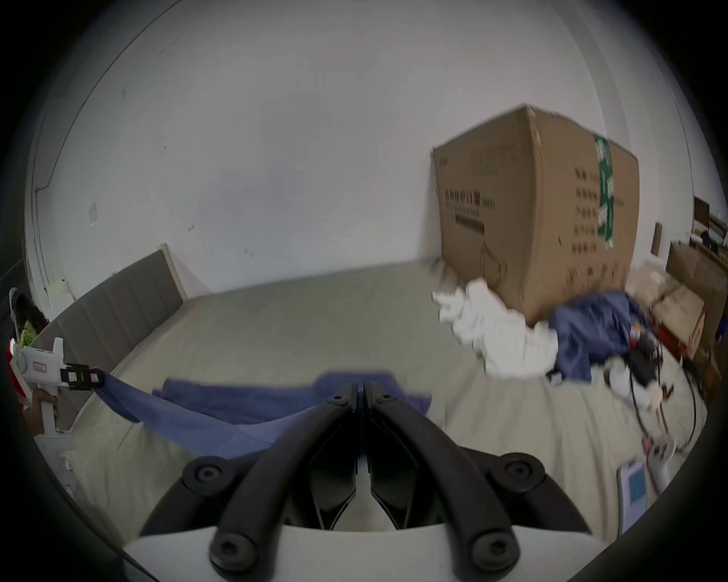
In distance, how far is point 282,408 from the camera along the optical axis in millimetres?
343

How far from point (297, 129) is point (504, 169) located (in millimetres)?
809

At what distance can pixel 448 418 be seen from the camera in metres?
0.287

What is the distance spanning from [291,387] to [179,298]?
115.9cm

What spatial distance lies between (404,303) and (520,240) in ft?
1.196

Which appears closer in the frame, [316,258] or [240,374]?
[240,374]

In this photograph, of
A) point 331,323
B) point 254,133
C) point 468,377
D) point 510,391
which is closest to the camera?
point 510,391

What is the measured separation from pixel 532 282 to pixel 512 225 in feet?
0.421

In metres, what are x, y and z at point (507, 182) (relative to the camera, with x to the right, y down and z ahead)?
(0.302, -0.230, 0.353)

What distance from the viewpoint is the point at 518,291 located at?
0.395m

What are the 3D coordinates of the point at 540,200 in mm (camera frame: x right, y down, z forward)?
(319, -166, 281)

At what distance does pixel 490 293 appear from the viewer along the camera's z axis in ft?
1.578

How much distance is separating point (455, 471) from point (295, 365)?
463 millimetres

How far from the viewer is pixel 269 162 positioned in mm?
776

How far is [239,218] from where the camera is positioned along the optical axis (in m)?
0.883

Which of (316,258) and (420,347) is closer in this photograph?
(420,347)

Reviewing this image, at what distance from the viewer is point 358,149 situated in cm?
76.3

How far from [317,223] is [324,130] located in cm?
41.1

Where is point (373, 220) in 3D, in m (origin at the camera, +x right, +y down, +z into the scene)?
(0.041, -0.309, 0.899)

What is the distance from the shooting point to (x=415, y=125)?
2.316 ft

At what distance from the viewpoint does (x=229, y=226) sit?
900 millimetres

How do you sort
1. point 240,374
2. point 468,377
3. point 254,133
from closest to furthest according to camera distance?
point 468,377
point 240,374
point 254,133

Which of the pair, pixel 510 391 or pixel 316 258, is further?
pixel 316 258
